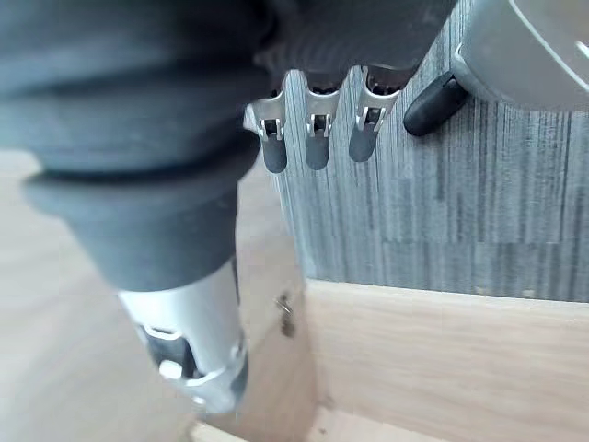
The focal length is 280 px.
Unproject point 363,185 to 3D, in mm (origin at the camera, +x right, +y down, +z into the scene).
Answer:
(176, -104, 631)

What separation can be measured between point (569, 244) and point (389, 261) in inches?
12.31

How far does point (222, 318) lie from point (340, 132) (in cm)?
61.6

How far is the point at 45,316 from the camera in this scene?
28.9cm

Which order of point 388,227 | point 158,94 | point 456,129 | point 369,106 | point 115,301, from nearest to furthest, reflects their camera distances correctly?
point 158,94
point 369,106
point 115,301
point 456,129
point 388,227

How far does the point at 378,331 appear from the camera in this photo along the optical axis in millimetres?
641

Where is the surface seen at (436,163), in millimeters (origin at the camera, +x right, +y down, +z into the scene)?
(301, -135, 554)

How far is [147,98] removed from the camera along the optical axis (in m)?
0.038

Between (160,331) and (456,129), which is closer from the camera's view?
(160,331)

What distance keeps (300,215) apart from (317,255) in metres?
0.114

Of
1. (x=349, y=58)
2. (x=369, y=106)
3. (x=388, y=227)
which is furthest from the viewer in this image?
(x=388, y=227)

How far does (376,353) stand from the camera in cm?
65.5

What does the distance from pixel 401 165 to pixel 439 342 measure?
0.379m

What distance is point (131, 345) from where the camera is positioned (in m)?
0.354

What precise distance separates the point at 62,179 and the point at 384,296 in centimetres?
66.6

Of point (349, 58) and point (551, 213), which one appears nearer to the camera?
point (349, 58)

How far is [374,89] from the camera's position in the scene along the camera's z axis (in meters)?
0.120

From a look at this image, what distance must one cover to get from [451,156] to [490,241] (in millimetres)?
186

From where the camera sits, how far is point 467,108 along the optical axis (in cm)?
50.9

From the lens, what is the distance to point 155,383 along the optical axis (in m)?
0.371

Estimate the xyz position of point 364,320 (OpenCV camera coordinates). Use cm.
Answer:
(18.5, 20.9, 65.0)

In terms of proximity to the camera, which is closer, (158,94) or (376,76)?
(158,94)

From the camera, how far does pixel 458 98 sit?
48.7 centimetres
